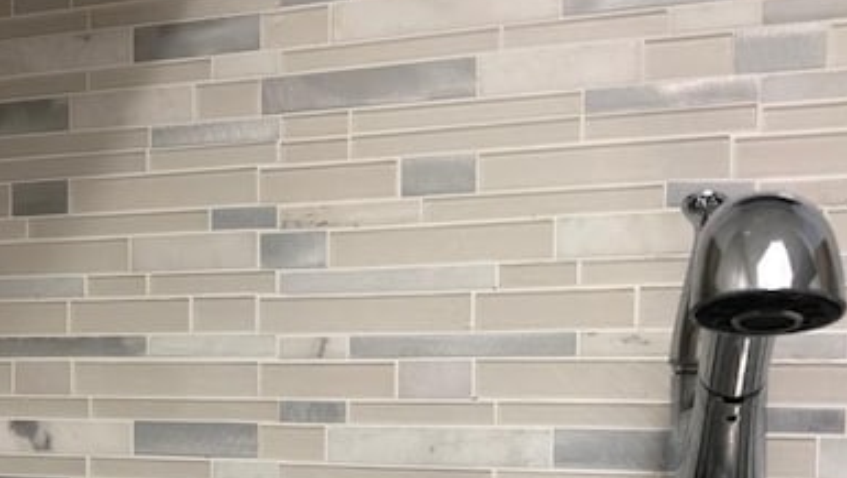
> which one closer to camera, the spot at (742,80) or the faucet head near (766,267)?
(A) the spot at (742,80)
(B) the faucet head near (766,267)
B
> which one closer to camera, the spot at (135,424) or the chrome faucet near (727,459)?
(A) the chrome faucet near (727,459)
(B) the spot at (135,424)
A
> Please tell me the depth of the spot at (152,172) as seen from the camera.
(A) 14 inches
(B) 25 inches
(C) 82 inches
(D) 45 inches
D
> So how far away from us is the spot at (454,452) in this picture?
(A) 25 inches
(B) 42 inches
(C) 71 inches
B
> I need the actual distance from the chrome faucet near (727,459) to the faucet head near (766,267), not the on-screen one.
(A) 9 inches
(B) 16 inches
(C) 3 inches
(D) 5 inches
D
